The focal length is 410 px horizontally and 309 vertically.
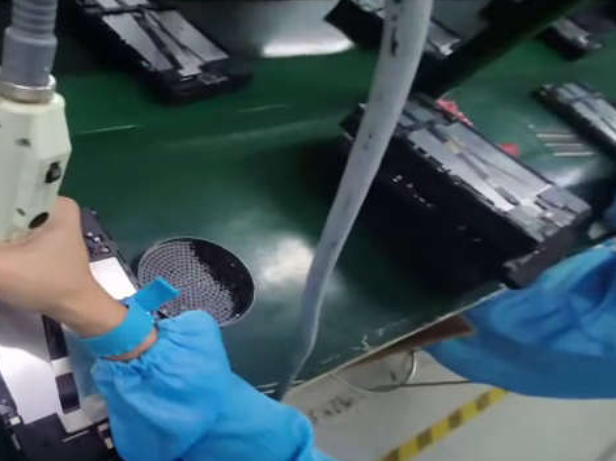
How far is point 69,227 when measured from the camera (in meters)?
0.189

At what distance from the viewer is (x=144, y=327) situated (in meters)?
0.226

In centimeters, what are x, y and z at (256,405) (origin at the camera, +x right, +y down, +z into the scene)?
(-2.4, 14.3, 26.2)

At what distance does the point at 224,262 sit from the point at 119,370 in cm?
21.1

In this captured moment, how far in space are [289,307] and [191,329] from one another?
0.236 m

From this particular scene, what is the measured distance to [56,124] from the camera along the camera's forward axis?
0.129 metres

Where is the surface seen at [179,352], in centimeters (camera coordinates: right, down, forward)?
(-6.3, 9.0, 22.6)

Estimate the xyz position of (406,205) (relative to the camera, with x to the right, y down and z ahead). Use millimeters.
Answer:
(89, -31, 543)

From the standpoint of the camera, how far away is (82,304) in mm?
195

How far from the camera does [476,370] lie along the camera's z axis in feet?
3.709

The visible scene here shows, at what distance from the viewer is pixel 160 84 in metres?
0.504

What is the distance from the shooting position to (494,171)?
60.2cm

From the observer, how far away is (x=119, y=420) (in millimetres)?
240

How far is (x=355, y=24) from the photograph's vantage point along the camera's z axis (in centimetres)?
93.1
